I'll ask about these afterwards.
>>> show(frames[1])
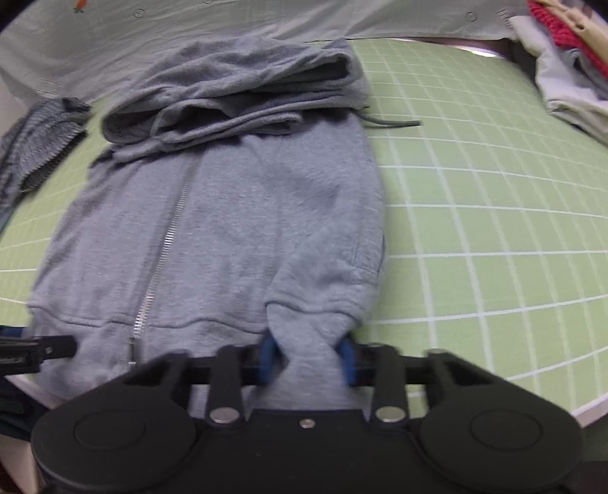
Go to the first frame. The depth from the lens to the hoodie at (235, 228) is 206 millimeters.
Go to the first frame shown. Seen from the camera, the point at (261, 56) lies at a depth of 251 millimeters.
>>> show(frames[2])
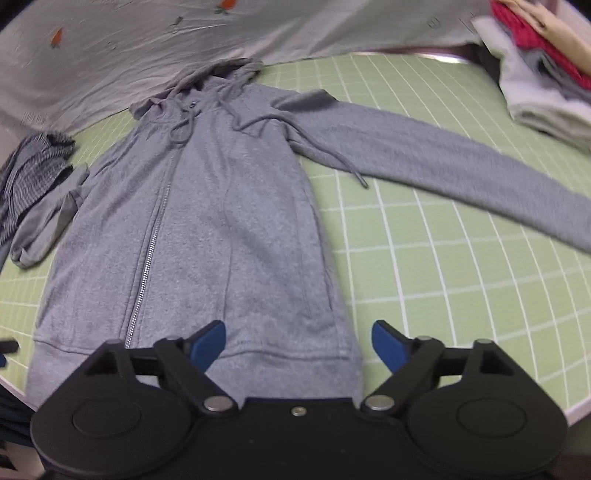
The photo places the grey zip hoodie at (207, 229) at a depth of 253 millimeters.
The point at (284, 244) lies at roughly 215 millimeters from the camera.
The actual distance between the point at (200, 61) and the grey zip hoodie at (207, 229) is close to 508 millimeters.
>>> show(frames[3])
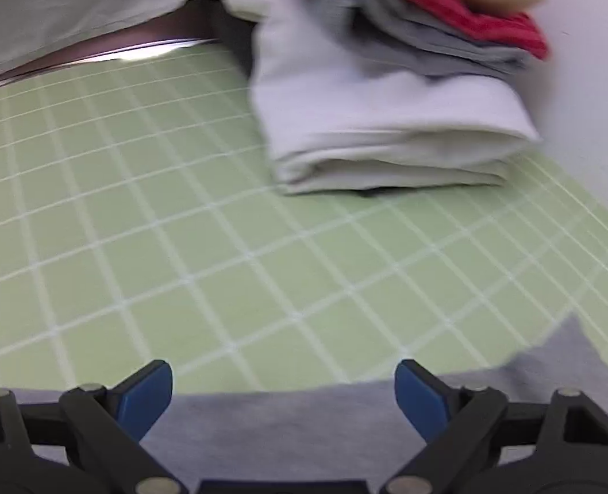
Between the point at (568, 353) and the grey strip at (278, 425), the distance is 193 millimeters.
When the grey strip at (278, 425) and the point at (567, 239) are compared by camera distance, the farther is the point at (567, 239).
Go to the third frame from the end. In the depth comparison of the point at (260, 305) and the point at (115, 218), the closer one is the point at (260, 305).
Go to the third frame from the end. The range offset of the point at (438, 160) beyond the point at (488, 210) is 34 millimeters.
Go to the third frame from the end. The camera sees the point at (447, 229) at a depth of 200 millimeters.
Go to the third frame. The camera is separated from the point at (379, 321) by 228 millimeters.
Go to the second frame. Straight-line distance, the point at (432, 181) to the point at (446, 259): 92 millimeters.
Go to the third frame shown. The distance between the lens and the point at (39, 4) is 309 millimeters.
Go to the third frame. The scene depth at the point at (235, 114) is 347 millimeters.
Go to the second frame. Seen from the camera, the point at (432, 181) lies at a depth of 258 millimeters.
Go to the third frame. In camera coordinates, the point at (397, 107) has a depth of 273 millimeters.
